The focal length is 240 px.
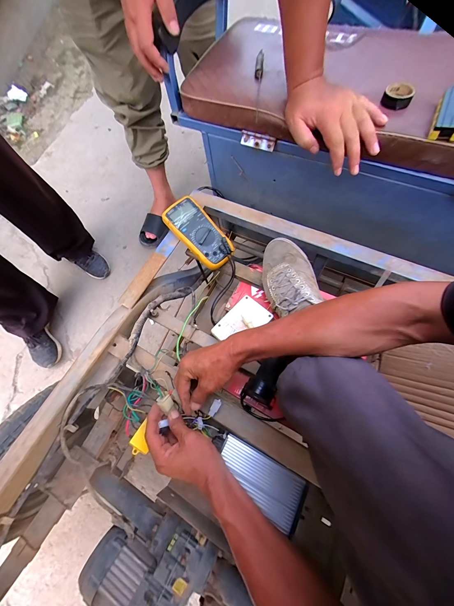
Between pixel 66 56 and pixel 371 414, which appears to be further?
pixel 66 56

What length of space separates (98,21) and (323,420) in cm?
88.5

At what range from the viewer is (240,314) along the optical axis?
507mm

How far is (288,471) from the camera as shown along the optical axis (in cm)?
40.6

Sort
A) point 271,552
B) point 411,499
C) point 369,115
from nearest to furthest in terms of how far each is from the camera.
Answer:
1. point 411,499
2. point 271,552
3. point 369,115

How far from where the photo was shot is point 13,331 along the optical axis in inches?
34.27

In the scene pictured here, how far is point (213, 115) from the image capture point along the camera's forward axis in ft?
1.58

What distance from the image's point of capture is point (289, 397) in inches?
12.38

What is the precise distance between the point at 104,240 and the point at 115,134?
24.13 inches

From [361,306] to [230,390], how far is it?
30.1 cm

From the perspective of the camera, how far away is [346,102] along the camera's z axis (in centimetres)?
36.6

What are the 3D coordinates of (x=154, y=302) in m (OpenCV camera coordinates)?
(-0.168, -0.001, 0.558)

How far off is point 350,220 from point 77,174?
130.2 cm

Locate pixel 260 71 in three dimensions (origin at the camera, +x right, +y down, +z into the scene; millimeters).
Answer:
(62, -425, 444)

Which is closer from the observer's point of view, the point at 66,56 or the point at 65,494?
the point at 65,494

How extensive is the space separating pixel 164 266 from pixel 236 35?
740mm

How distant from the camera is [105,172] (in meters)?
1.18

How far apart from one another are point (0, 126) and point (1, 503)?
183.2 centimetres

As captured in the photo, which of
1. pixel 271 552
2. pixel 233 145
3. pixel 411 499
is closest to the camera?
pixel 411 499

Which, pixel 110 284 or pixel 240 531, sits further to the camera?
pixel 110 284

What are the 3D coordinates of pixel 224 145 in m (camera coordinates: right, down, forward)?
(-0.005, -0.345, 0.530)

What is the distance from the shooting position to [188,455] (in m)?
0.37

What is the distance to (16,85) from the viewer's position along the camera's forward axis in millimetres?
1433
